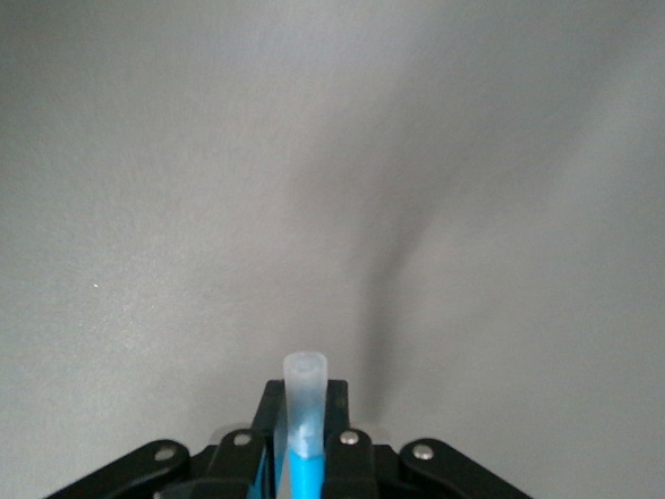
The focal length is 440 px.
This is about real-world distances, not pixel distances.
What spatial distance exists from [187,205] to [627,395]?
302 mm

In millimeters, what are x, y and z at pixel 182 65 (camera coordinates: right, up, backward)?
(-73, 89, -212)

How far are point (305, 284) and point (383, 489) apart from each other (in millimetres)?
149

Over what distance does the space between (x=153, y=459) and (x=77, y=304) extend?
0.536 ft

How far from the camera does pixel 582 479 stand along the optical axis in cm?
30.3

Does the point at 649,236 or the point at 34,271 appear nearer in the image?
the point at 34,271

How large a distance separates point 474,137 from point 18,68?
0.748ft

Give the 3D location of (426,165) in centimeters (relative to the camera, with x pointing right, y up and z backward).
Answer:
(5.0, 4.5, -23.7)

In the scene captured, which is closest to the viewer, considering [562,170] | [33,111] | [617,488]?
[33,111]

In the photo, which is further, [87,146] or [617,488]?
[617,488]

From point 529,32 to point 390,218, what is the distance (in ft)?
0.385

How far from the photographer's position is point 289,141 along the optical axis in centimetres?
22.6

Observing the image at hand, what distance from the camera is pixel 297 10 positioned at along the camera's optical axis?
0.694 ft

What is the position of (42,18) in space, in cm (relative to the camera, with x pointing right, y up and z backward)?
(-13.4, 10.7, -20.2)

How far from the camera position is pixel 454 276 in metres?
0.255

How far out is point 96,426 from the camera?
0.256 metres

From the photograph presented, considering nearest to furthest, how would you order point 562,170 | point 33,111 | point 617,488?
point 33,111
point 562,170
point 617,488

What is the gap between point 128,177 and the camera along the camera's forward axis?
0.223 m

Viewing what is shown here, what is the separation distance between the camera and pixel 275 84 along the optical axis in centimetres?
21.9

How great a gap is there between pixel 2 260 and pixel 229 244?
0.390 ft

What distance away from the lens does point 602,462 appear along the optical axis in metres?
0.301

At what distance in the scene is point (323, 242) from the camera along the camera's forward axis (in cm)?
24.2
